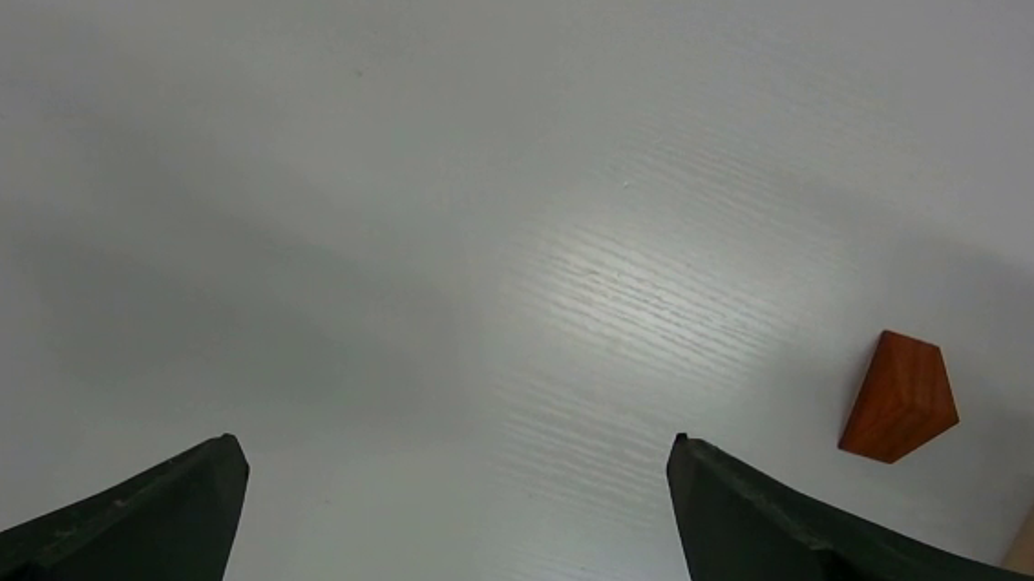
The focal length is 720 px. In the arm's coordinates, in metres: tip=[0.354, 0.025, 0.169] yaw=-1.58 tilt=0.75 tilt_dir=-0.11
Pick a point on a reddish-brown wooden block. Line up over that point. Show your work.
Reddish-brown wooden block: at (903, 408)
Where the gripper would land: (435, 361)
Offset right in the image ≈ 0.198 m
Offset up in the image ≈ -0.022 m
Image right, in the arm's axes = (cos(yaw), sin(yaw)) = (cos(-1.58), sin(-1.58)) = (-0.009, -1.000)
Image up, in the arm's axes = (-sin(yaw), cos(yaw)) = (1.000, -0.009)
Move = offset right · image right + offset up · image up = 0.198 · (-0.009, -1.000) + (-0.022) · (1.000, -0.009) = (-0.024, -0.198) m
Goal = tip + move = (0.354, 0.025) + (-0.024, -0.198) = (0.330, -0.173) m
Distance to move = √((-0.024)² + (-0.198)²) = 0.199 m
Already lined up (within 0.02 m)? 0.199 ≥ 0.02, so no
